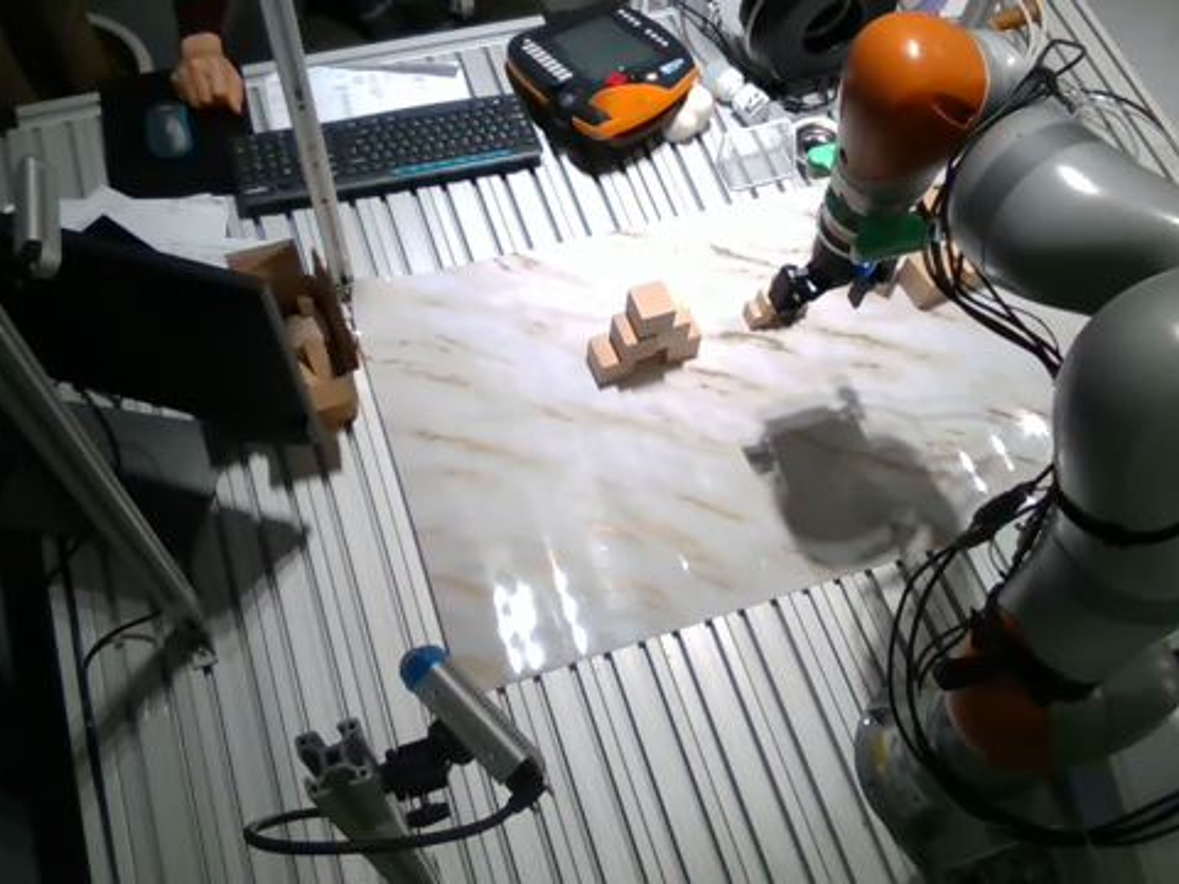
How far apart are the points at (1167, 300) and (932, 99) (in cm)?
32.3
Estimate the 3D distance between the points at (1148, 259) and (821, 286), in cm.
47.8
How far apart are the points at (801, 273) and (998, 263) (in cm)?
38.8
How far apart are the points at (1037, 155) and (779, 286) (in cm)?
44.1
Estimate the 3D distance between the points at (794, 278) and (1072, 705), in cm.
53.8
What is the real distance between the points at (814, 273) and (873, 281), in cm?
10.4
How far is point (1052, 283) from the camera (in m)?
0.847
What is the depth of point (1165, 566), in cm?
81.2
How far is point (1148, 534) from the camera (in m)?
0.787
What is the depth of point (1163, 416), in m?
0.702
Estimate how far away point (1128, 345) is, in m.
0.713
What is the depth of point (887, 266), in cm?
127.4
